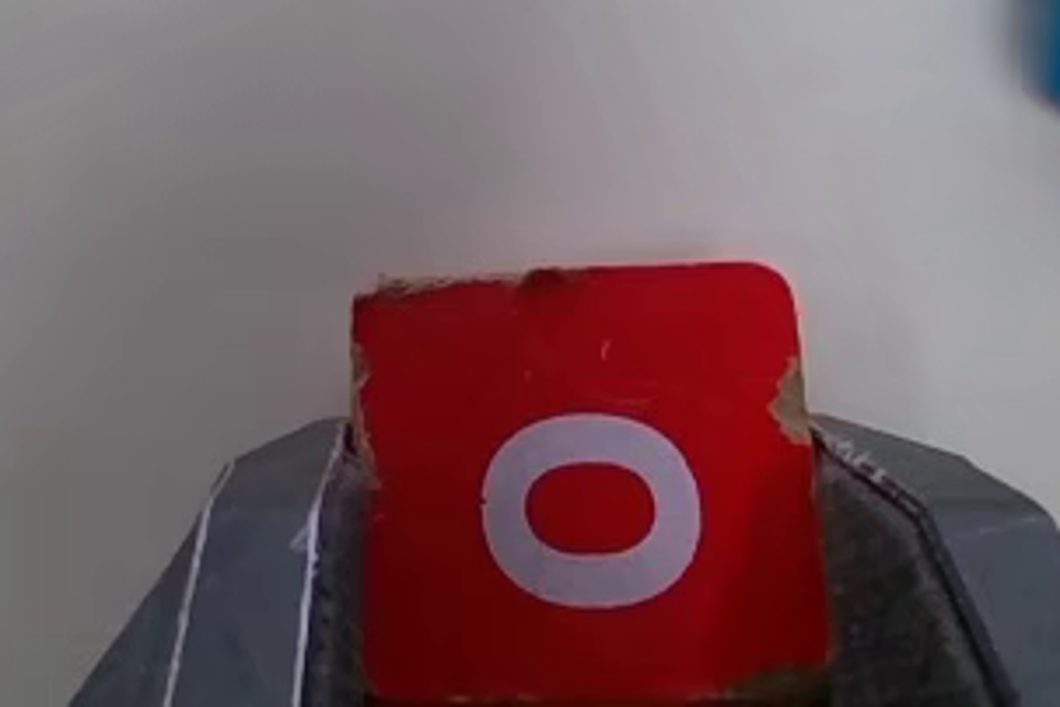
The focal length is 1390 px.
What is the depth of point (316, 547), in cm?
7.8
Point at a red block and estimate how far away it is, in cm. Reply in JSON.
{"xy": [585, 439], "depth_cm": 9.5}
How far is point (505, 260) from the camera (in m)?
0.114
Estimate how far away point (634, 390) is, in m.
0.096
